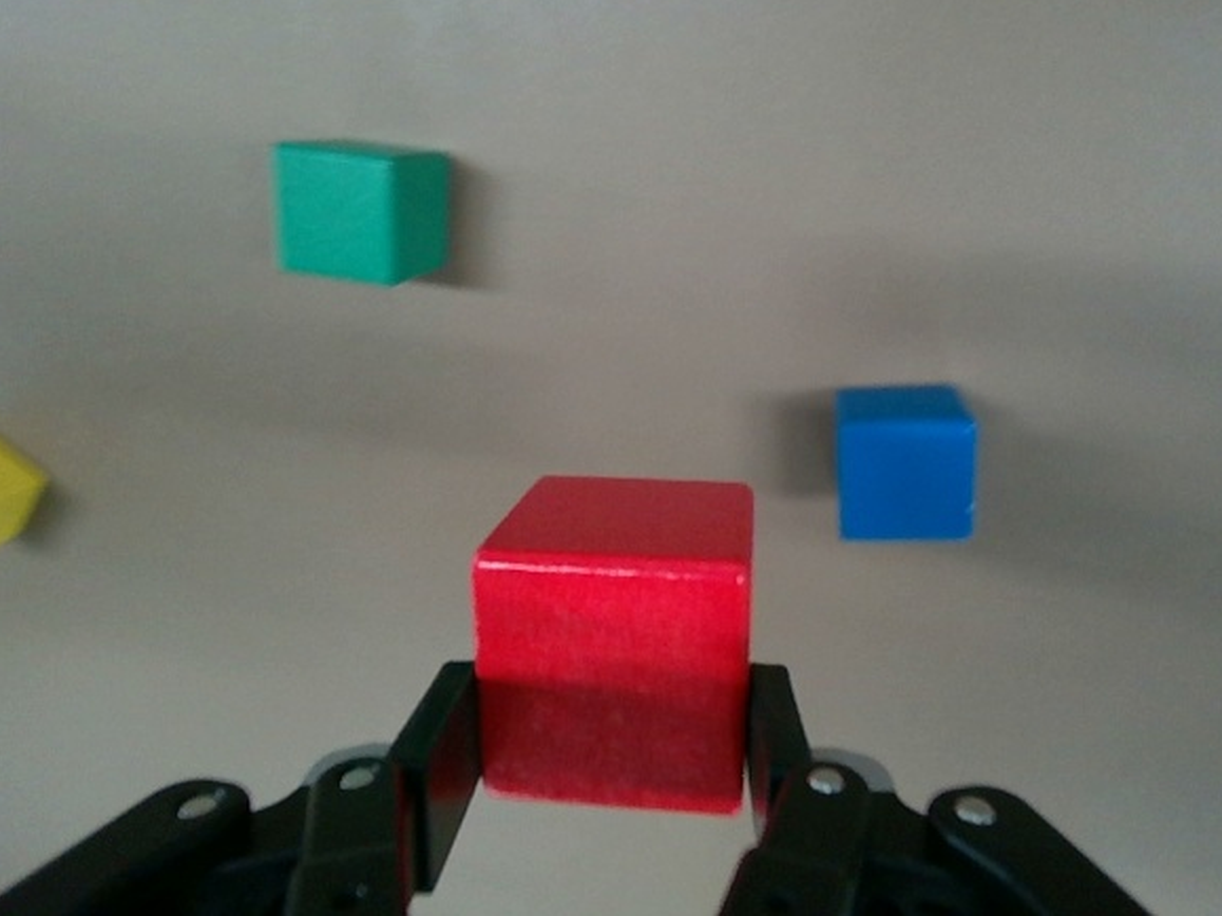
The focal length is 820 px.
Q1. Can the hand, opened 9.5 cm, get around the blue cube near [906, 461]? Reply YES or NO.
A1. YES

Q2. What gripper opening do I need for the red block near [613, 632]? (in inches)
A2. approx. 2.0 in

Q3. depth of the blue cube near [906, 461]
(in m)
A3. approx. 0.308 m

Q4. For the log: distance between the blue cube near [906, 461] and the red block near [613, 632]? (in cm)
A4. approx. 19.0 cm

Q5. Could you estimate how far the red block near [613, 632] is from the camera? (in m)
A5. approx. 0.147 m

